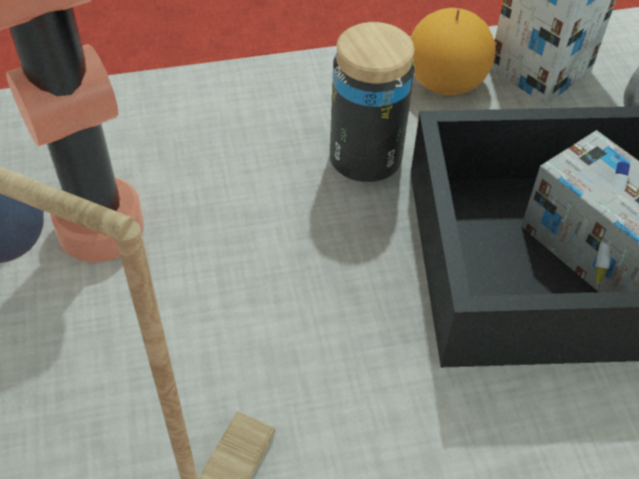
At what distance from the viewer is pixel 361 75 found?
2.175 feet

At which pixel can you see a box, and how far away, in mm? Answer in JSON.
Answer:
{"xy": [625, 220], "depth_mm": 634}

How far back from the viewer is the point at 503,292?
0.684m

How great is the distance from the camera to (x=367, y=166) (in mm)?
736

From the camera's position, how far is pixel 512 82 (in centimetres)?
84.3

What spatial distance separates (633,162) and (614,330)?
142 mm

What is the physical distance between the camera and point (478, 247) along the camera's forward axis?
712mm

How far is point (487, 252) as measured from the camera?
27.91 inches

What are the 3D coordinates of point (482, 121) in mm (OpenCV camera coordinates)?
(134, -97, 704)

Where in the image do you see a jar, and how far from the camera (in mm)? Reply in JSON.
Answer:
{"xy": [370, 101], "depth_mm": 678}

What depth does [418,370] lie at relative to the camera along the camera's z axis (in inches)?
25.26

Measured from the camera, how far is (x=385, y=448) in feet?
1.975

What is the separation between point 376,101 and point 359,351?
197 mm

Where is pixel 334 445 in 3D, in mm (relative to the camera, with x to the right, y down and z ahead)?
(10, 145, 603)

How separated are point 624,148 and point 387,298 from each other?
24.9cm
